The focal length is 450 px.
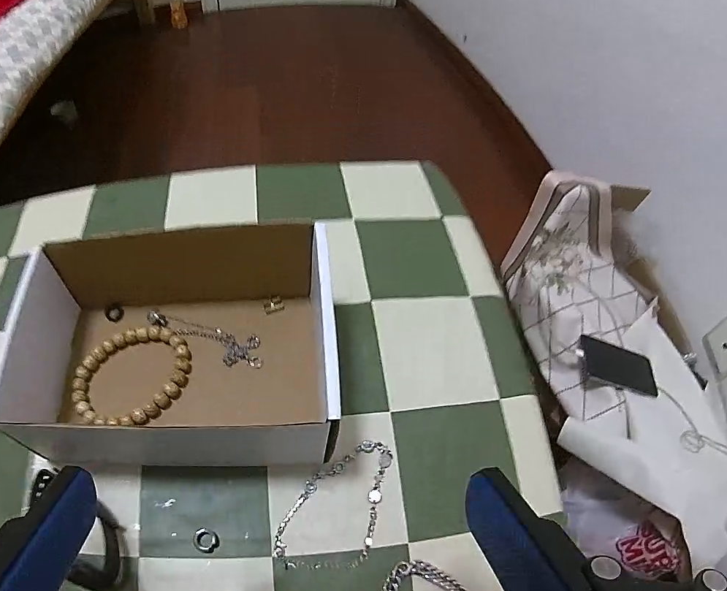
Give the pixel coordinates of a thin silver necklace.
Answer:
(228, 340)

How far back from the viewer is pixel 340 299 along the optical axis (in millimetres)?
317

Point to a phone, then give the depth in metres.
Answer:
(616, 366), 0.606 metres

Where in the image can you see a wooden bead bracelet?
[131, 375]

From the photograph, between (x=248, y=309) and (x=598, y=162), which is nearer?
(x=248, y=309)

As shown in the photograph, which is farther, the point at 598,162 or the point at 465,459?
the point at 598,162

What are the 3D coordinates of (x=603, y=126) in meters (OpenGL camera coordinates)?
(0.558, 0.388, -0.873)

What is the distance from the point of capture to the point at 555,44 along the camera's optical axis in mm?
962

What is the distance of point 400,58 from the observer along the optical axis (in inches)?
61.62

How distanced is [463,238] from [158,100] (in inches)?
50.99

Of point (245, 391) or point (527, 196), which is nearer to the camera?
point (245, 391)

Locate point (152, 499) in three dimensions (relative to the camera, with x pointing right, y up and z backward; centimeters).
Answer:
(-11.8, -11.7, -21.9)

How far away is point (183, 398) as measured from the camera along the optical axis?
0.26 metres

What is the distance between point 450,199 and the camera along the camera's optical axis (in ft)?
1.30

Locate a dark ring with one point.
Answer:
(115, 311)

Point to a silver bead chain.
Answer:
[342, 505]

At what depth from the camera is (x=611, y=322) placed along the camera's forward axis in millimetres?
674

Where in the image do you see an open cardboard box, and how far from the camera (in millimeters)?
(166, 439), 193 millimeters

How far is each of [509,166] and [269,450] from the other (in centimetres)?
120.2

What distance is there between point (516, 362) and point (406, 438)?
101 mm

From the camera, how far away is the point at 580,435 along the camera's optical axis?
21.32 inches

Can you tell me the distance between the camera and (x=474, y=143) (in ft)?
4.16

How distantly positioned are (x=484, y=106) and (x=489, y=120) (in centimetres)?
8.4
